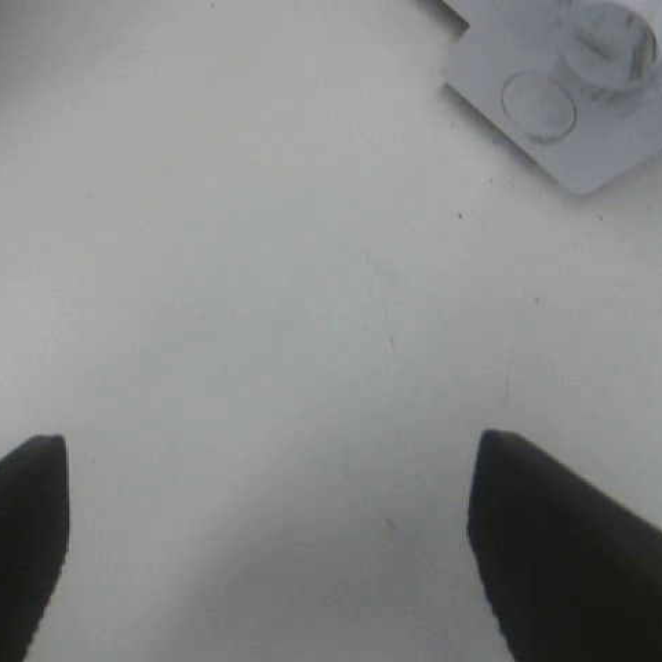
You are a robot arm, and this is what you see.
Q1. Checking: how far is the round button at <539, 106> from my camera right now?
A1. Maybe 12.3 in.

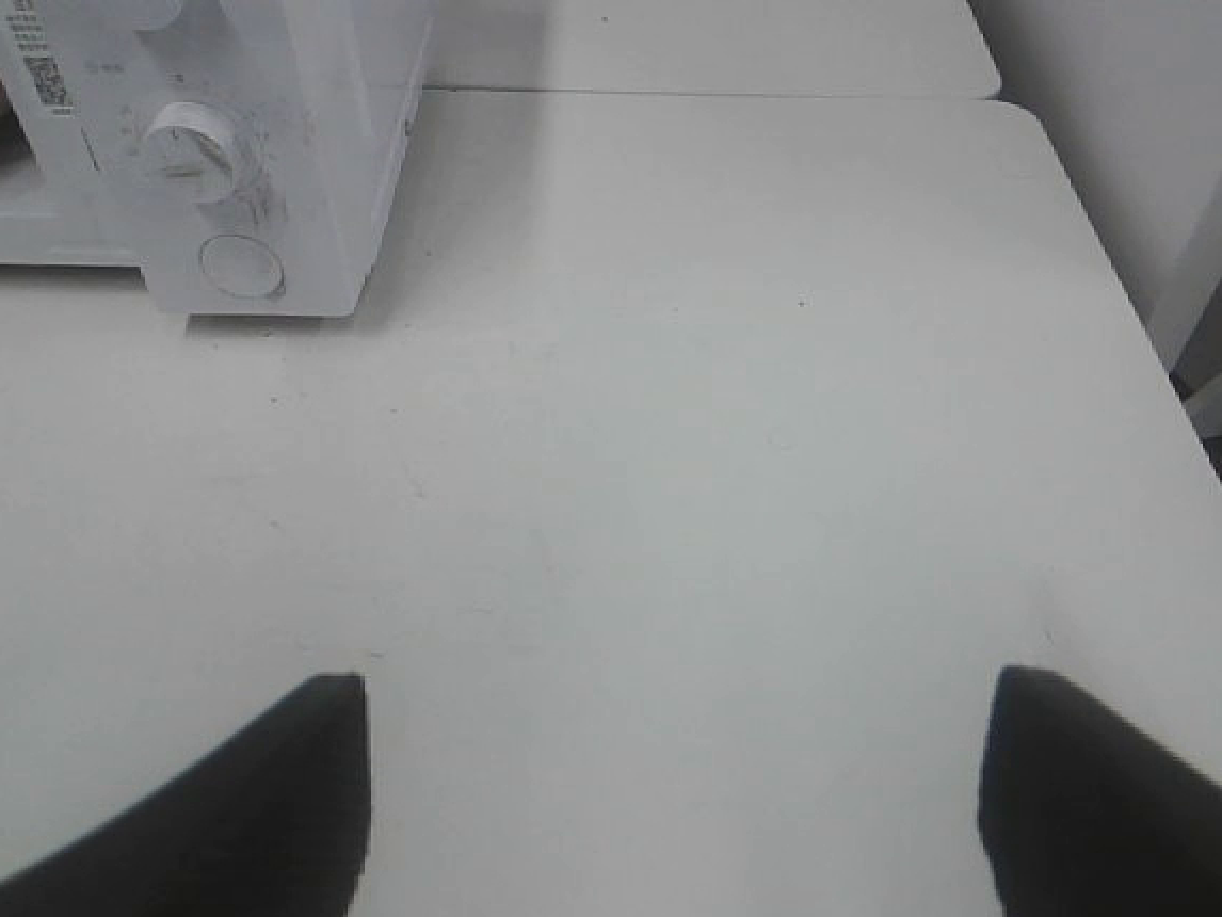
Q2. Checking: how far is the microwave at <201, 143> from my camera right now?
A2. Maybe 16.7 in.

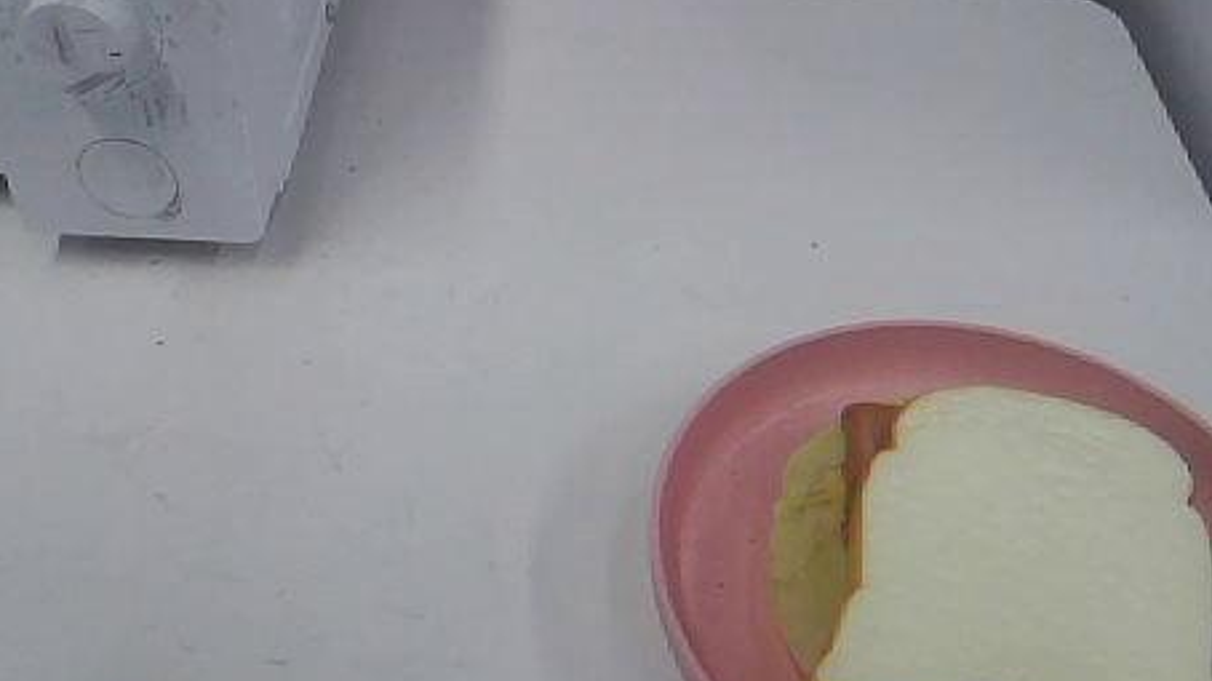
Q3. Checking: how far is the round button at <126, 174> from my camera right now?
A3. Maybe 19.6 in.

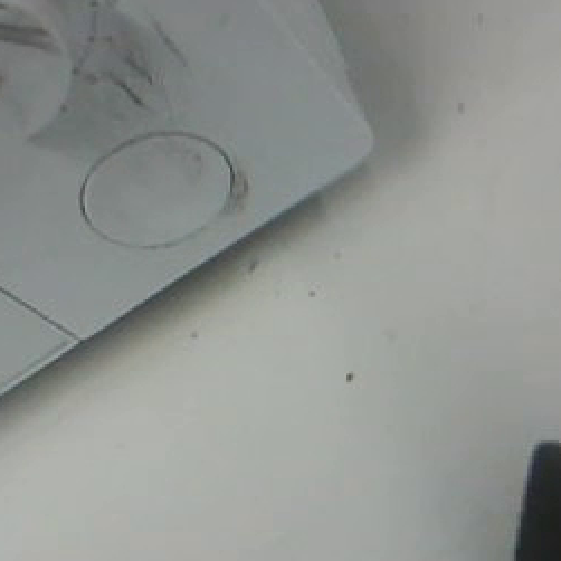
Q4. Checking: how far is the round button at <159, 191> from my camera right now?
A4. Maybe 10.0 in.

